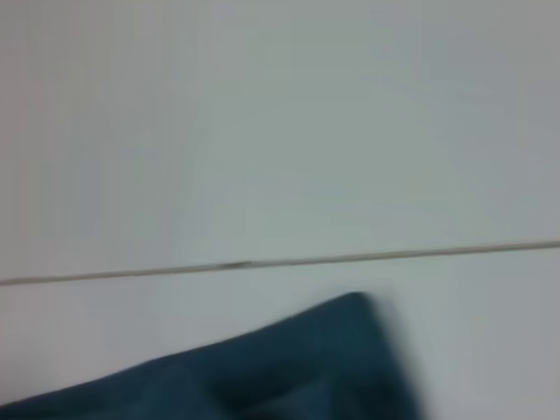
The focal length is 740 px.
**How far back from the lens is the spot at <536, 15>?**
39.7 cm

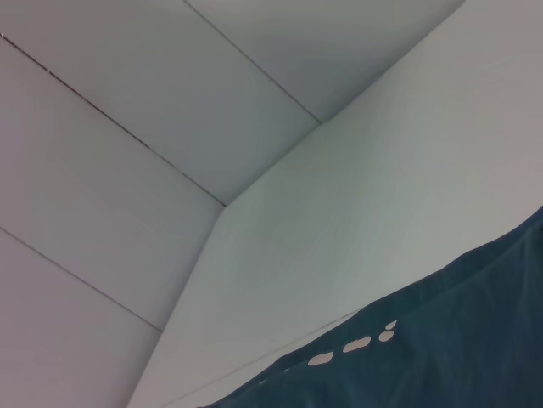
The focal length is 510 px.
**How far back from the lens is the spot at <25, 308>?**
90.3 cm

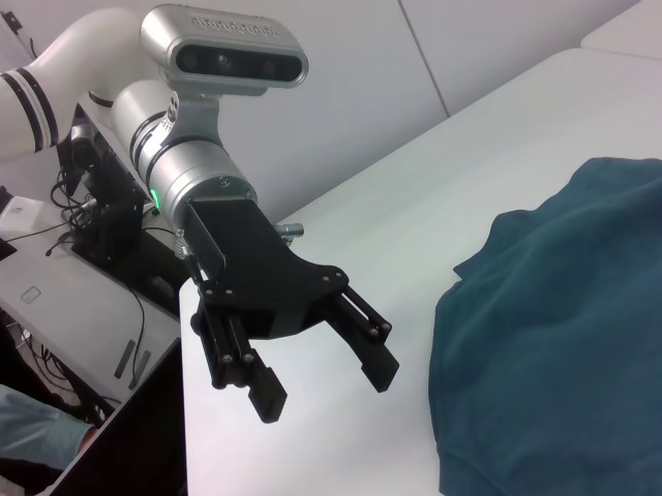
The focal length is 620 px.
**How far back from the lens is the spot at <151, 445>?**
68.2 cm

